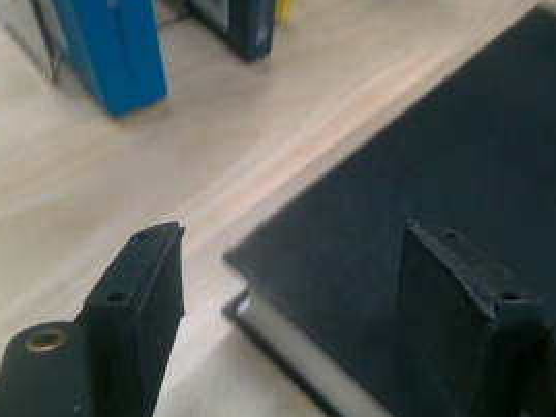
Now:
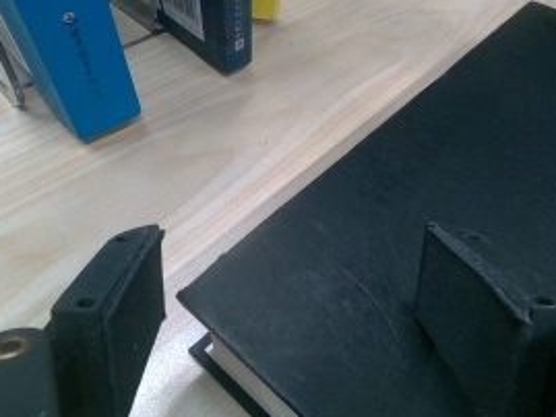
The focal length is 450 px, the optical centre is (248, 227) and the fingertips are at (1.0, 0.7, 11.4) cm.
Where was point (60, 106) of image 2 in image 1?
[95, 82]
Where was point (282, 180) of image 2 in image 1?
[303, 161]
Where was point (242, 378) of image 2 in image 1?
[276, 329]
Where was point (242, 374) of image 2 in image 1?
[278, 325]
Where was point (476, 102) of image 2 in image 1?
[487, 95]
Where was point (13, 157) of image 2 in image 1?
[50, 130]
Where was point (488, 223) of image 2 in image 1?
[492, 206]
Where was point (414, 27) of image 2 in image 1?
[427, 22]
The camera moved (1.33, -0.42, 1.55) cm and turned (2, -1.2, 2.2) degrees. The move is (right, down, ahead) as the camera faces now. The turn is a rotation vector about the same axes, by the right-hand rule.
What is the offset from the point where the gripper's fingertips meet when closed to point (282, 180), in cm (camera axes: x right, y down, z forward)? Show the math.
Same point in image 1: (303, 161)
Lens distortion: small
With the camera's turn undone = (303, 161) rotated by (-2, 1.2, -2.2) degrees = (310, 175)
Shift in x = 310 - 282 = 28 px
Pixels from centre = 310 - 248 = 62 px
Depth = (focal length * move right - pixels from centre * move ahead) / shift = (450 * 1.33 - 62 * 1.55) / 28 = (598.5 - 96.1) / 28 = 502.4 / 28 = 17.9 cm
Right of the camera = (x - centre x) * depth / focal length = (282 - 248) * 17.9 / 450 = 1.4 cm
Down from the camera = (y - centre y) * depth / focal length = (180 - 227) * 17.9 / 450 = -1.9 cm
Offset = (right, down, depth) - fingertips = (1.4, -1.9, 17.9) - (1.0, 0.7, 11.4) = (0.4, -2.6, 6.5) cm
Between the fingers? no
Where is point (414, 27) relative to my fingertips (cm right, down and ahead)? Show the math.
Same point in image 1: (427, 22)
Lens distortion: small
With the camera's turn undone = (427, 22) rotated by (-2, 1.2, -2.2) degrees = (427, 32)
Shift in x = 427 - 414 = 13 px
Pixels from centre = 427 - 248 = 179 px
Depth = (focal length * move right - pixels from centre * move ahead) / shift = (450 * 1.33 - 179 * 1.55) / 13 = (598.5 - 277.45) / 13 = 321.05 / 13 = 24.7 cm
Right of the camera ≈ 9.2 cm
Down from the camera ≈ -11.1 cm
Offset = (right, down, depth) - fingertips = (9.2, -11.1, 24.7) - (1.0, 0.7, 11.4) = (8.2, -11.8, 13.3) cm
Between the fingers? no
